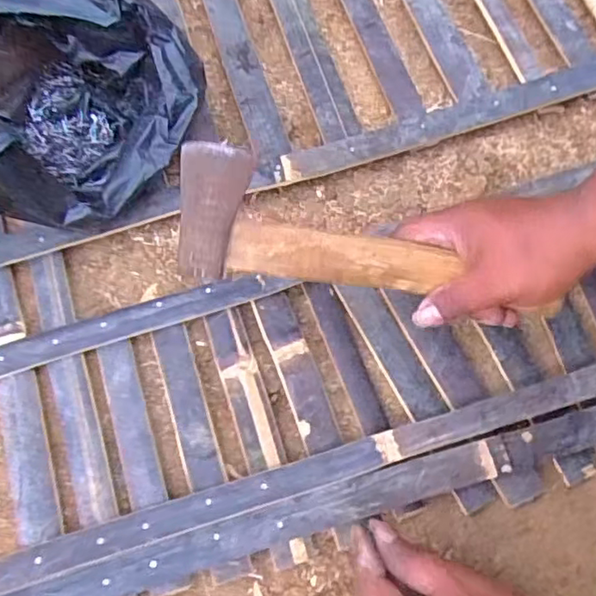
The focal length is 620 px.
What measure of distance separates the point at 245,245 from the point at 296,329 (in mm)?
112

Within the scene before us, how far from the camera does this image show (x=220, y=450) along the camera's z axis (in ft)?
1.527

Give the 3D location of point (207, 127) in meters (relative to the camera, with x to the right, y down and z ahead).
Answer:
(-0.081, -0.155, 0.557)

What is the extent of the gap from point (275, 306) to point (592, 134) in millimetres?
321

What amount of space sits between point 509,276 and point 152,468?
0.288 meters

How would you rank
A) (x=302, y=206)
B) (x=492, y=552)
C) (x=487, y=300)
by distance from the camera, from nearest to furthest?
(x=487, y=300), (x=492, y=552), (x=302, y=206)

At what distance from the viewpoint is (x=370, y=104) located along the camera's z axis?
0.570m

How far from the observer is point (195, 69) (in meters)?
0.502

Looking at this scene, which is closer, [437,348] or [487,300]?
[487,300]

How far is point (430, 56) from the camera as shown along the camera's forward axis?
22.75 inches

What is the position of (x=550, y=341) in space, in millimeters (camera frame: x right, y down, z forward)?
(198, 34, 484)

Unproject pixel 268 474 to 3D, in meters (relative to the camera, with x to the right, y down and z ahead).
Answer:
(-0.021, 0.127, 0.442)

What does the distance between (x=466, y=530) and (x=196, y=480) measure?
0.653 ft

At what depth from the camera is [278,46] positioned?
598 mm

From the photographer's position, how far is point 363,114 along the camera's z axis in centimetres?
56.7

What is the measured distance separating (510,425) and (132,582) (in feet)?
0.938

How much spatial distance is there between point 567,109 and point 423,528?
0.384m

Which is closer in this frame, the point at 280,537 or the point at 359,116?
the point at 280,537

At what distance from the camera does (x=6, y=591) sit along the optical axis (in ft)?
1.375

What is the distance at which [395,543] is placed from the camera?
382 millimetres

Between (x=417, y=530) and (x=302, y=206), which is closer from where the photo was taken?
(x=417, y=530)

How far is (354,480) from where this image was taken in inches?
17.18

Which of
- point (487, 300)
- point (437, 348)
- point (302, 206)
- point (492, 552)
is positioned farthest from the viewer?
point (302, 206)
